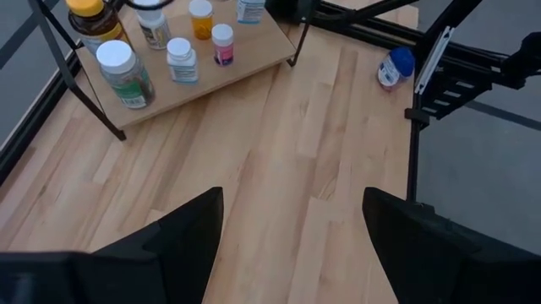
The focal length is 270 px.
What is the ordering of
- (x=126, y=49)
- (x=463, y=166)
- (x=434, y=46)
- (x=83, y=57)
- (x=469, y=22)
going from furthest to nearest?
(x=469, y=22) > (x=463, y=166) > (x=434, y=46) > (x=83, y=57) > (x=126, y=49)

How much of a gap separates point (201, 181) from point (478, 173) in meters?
1.75

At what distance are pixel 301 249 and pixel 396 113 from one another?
15.12 inches

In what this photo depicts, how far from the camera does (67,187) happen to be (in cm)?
47.7

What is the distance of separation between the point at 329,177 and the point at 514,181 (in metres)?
1.73

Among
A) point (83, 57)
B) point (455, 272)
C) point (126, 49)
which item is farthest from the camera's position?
point (83, 57)

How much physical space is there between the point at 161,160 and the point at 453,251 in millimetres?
521

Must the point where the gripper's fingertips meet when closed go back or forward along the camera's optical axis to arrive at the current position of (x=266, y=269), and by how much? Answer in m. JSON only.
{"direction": "forward", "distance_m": 0.368}

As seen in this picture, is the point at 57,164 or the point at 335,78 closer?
the point at 57,164

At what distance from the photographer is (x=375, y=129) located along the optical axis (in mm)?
613

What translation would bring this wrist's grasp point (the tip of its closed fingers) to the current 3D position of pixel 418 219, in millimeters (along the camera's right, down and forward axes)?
(31, -1, -33)

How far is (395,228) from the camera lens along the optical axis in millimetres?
84

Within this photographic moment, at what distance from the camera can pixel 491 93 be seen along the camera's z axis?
187.9 centimetres

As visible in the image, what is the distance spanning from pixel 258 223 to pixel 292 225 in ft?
0.21

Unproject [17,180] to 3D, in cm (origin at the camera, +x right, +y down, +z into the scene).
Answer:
(-44.2, 4.4, 47.0)

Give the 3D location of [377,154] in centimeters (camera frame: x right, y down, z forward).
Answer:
(22.7, -0.1, 59.1)

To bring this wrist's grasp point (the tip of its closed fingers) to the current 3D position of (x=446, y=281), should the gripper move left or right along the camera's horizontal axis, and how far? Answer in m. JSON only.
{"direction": "right", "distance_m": 0.031}

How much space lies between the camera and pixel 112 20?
0.44 metres

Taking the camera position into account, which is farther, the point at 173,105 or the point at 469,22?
the point at 469,22

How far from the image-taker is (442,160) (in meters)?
1.62

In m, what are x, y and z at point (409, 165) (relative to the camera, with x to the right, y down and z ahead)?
(0.298, 0.024, 0.592)

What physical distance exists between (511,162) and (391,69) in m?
1.65

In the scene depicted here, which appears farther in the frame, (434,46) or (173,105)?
(434,46)

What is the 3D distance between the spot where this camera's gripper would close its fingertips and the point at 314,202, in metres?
0.43

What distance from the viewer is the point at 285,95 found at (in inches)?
24.05

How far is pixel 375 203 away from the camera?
0.314 feet

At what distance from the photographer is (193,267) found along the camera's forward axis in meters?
0.08
